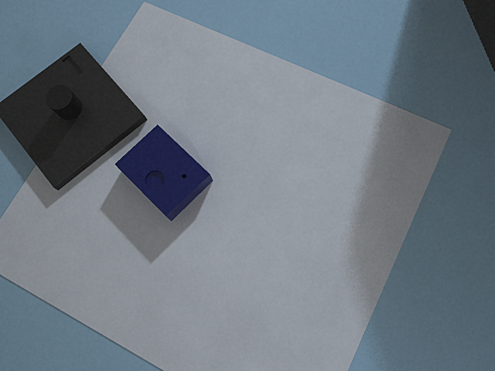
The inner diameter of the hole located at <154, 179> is 1 inch.
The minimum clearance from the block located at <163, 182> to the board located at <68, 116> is 1 inch.
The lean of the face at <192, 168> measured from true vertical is 90 deg.
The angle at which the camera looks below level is 73 deg.
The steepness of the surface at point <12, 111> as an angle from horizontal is 0 deg.
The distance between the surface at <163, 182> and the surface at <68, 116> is 6 inches.
